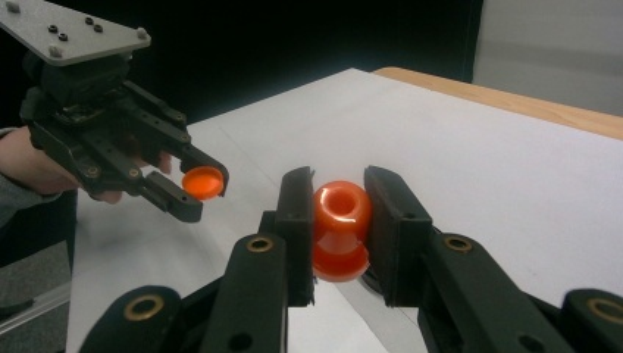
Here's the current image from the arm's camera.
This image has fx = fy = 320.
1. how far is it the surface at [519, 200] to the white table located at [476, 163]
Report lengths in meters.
0.061
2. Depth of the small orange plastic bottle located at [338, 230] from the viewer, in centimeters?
9.0
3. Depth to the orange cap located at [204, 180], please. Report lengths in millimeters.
214
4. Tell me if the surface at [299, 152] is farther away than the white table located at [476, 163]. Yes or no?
yes
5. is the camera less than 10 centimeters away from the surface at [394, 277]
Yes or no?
yes
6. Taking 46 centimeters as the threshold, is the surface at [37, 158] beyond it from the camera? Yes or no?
no
